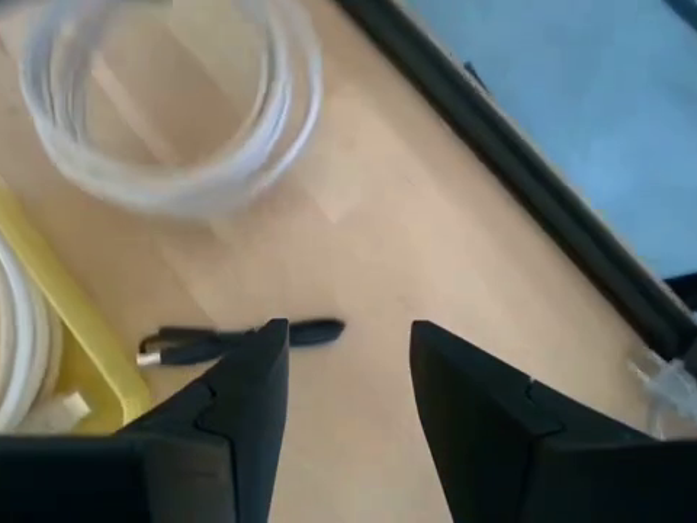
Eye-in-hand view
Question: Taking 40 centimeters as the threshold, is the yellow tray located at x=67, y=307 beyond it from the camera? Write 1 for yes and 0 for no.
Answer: 0

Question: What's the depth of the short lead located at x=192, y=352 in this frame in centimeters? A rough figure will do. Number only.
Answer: 26

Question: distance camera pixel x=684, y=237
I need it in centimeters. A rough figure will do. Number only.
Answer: 126

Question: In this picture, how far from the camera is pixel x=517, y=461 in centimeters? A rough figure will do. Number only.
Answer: 7

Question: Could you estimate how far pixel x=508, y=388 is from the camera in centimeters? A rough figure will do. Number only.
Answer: 7

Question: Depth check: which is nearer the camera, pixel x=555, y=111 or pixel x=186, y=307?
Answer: pixel x=186, y=307

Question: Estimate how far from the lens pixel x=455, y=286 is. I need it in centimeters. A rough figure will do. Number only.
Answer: 29

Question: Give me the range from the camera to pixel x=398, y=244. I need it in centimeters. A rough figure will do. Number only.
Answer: 29

